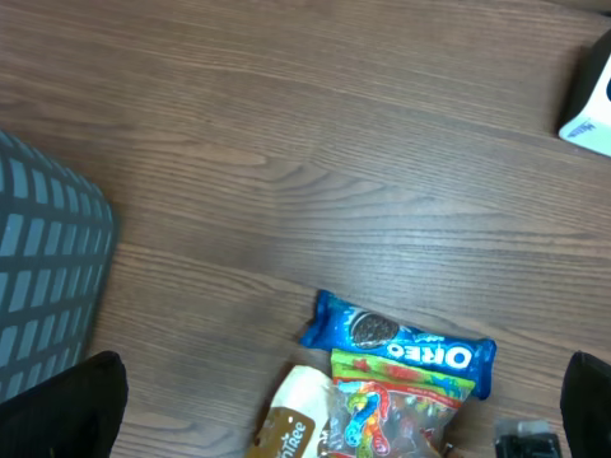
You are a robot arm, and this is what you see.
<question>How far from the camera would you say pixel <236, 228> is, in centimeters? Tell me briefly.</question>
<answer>About 44.2 cm from the camera.</answer>
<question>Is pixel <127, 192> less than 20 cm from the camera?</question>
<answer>no</answer>
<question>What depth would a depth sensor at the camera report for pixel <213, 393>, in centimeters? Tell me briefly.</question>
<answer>About 43.0 cm.</answer>
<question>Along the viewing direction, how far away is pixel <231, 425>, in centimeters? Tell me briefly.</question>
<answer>It's 42.7 cm away.</answer>
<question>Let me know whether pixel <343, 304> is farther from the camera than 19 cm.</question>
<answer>yes</answer>
